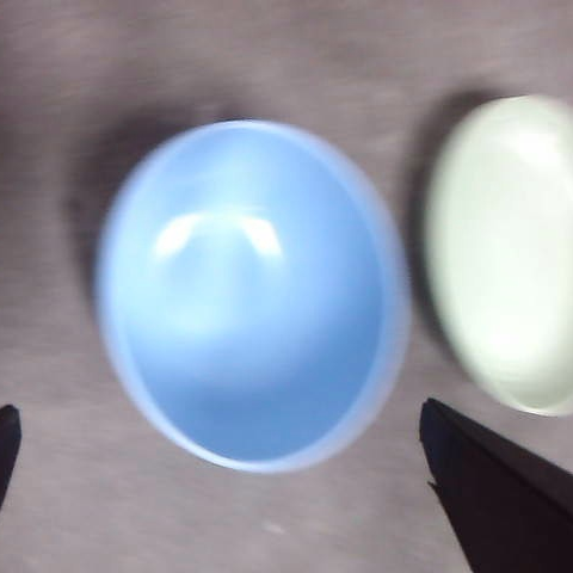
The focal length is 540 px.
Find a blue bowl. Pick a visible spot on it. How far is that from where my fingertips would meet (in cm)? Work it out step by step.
Where the fingertips would meet: at (227, 417), depth ≈ 12.3 cm
Blue bowl: at (252, 285), depth ≈ 26.5 cm
Ahead = object depth - fingertip depth = 26.5 - 12.3 = 14.2 cm
Right of the fingertips ≈ 1.4 cm
Down from the fingertips ≈ -3.0 cm
Total distance = √(ahead² + right² + down²) = √(14.2² + 1.4² + (-3.0)²) = 14.6 cm
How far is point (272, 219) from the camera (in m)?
0.262
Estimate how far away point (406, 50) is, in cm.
32.7
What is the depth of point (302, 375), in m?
0.253
